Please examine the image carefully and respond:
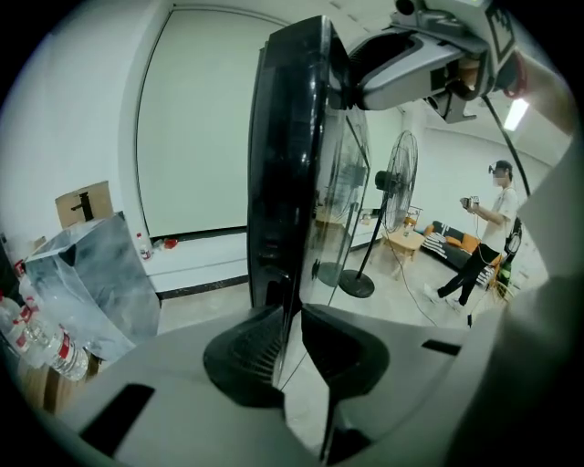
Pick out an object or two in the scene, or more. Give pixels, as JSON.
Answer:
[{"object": "person", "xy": [488, 228]}]

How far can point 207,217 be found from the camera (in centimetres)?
103.6

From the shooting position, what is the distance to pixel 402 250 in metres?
1.35

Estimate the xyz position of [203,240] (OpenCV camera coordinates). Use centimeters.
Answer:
(-78.7, 5.2, 113.2)

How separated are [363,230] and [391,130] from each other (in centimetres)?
178.7

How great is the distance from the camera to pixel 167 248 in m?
0.94

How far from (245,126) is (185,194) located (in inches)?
27.38

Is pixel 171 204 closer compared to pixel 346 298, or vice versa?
pixel 171 204

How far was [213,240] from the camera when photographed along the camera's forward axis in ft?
3.79

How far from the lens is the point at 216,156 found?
2.899 feet

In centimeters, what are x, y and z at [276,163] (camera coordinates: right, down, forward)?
(-0.8, -3.9, 7.0)

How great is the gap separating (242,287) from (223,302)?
22.2 cm

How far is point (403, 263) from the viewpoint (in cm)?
143.2

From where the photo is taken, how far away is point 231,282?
1182 millimetres

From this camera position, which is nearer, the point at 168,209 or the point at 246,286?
the point at 168,209

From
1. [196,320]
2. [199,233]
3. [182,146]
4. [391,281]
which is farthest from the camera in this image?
[391,281]

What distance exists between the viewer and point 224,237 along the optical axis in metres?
1.21

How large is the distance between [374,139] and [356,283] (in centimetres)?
195.7
